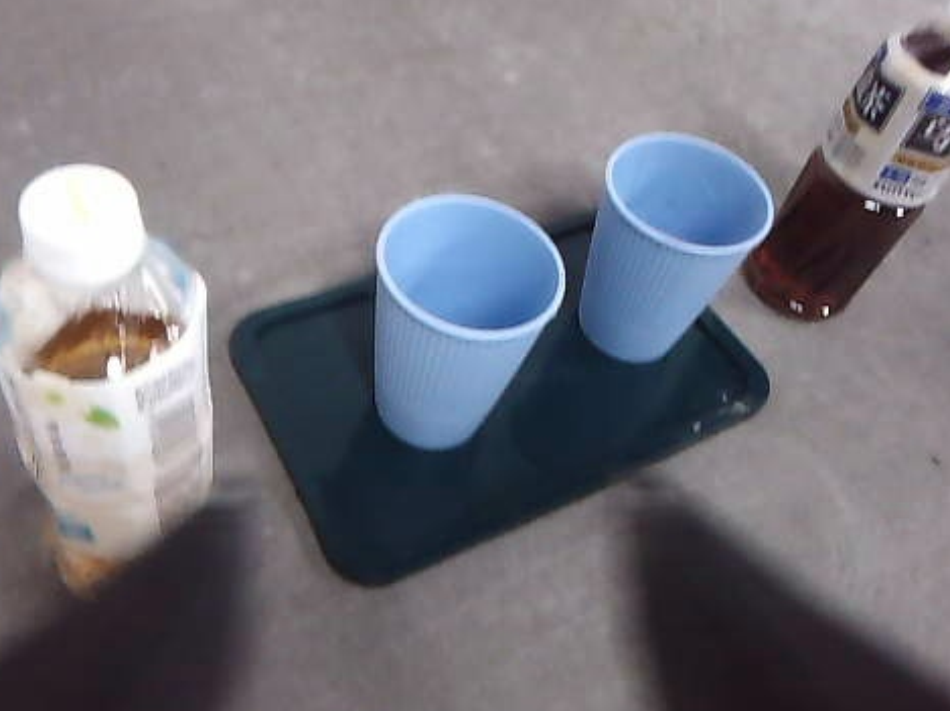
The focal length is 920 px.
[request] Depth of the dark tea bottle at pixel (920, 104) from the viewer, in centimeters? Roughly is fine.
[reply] 45 cm.
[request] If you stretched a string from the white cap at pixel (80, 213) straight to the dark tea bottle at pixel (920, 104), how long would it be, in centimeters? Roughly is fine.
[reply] ~39 cm
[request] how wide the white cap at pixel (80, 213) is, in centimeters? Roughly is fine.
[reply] Somewhere near 3 cm.
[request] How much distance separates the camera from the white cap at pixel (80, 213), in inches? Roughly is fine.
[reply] I'd estimate 11 in.
